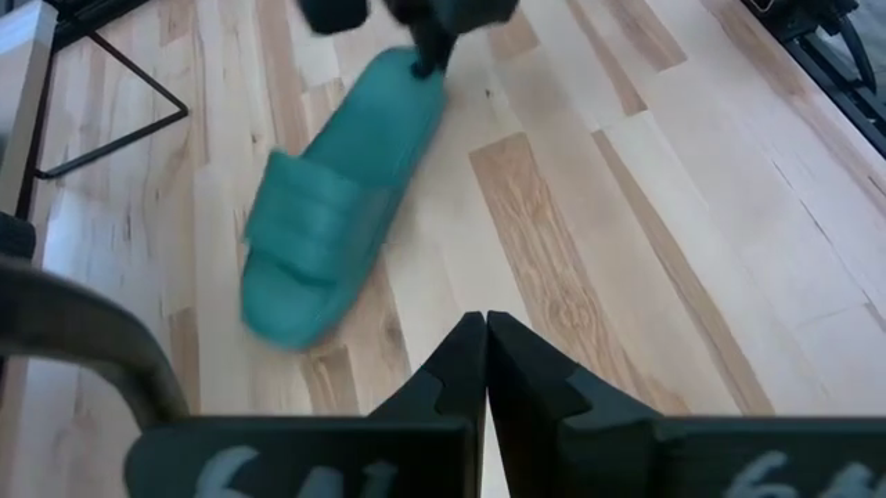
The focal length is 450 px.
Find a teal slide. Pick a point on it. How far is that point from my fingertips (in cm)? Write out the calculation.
Where the fingertips would meet: at (487, 332), depth ≈ 11.0 cm
Teal slide: at (334, 188), depth ≈ 28.4 cm
Ahead = object depth − fingertip depth = 28.4 − 11.0 = 17.4 cm
Right of the fingertips ≈ -8.1 cm
Down from the fingertips ≈ -6.0 cm
Total distance = √(ahead² + right² + down²) = √(17.4² + (-8.1)² + (-6.0)²) = 20.1 cm
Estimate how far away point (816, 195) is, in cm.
27.2
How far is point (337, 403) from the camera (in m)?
0.316
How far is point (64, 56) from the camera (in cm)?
61.5
